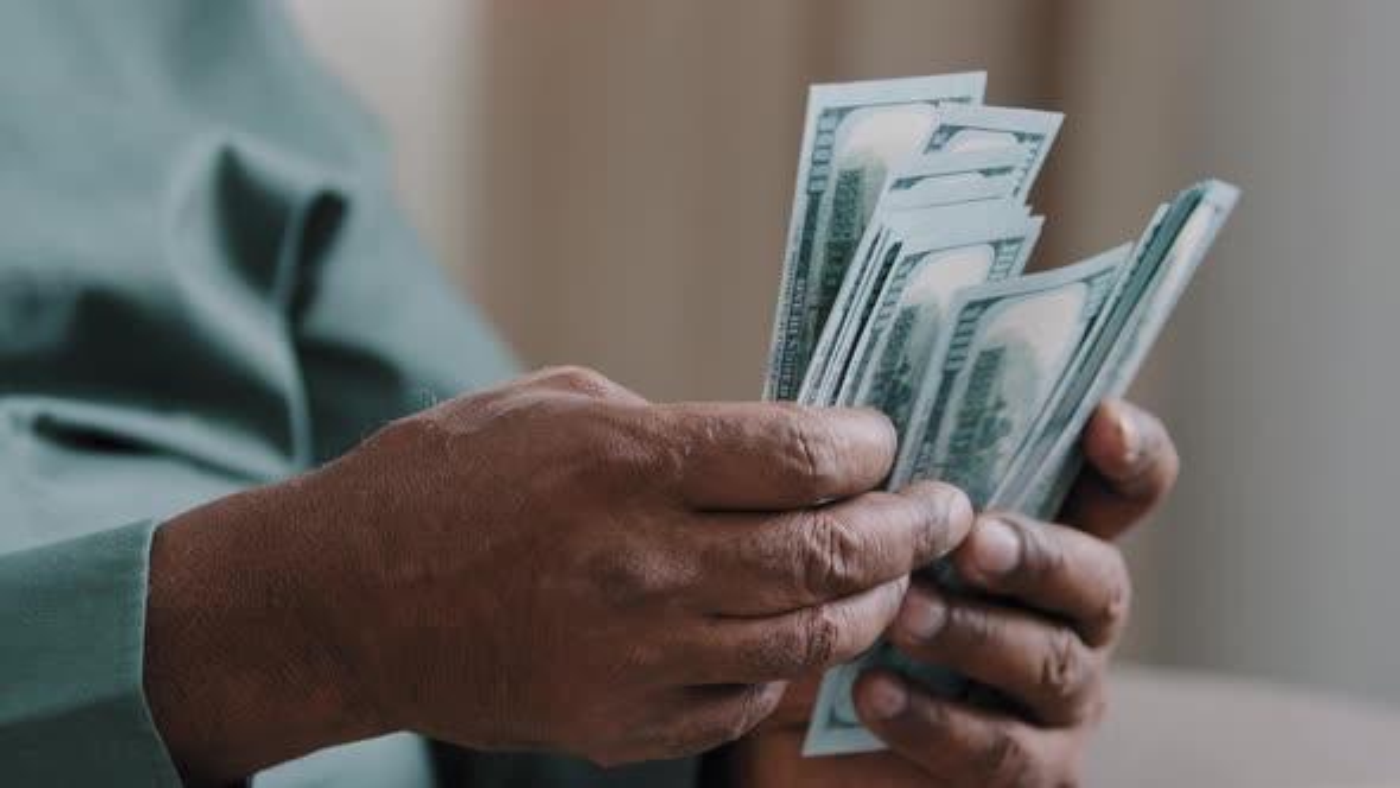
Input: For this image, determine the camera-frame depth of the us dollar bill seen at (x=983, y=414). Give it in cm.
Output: That's 60.4 cm.
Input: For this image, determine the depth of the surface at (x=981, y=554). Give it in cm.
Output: That's 60.5 cm.
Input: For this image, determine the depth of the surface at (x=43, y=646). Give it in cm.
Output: That's 53.7 cm.
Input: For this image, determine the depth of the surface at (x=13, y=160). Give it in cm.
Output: That's 71.9 cm.
